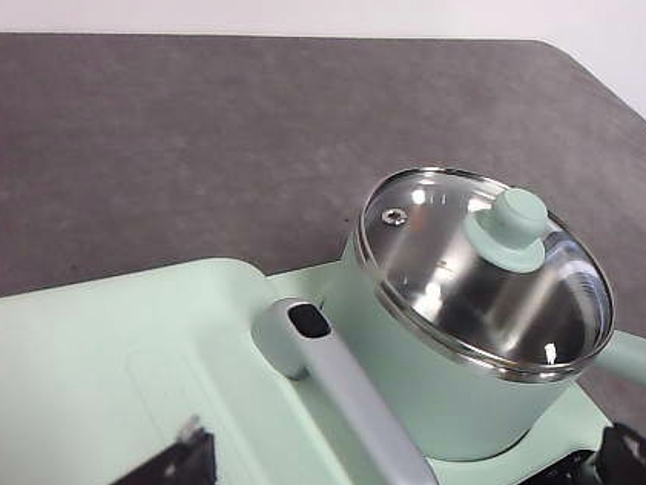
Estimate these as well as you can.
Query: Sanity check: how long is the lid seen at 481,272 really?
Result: About 15.4 centimeters.
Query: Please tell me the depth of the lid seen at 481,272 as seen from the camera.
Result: About 37.4 centimeters from the camera.
